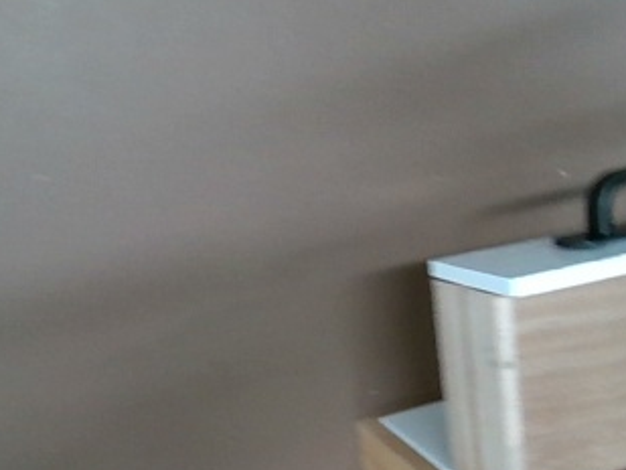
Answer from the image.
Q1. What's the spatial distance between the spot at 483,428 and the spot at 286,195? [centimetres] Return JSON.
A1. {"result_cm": 20}

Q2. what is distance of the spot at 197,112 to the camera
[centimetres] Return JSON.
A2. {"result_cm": 49}

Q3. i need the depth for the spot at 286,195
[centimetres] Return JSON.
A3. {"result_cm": 52}

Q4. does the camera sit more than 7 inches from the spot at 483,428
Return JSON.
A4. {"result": true}

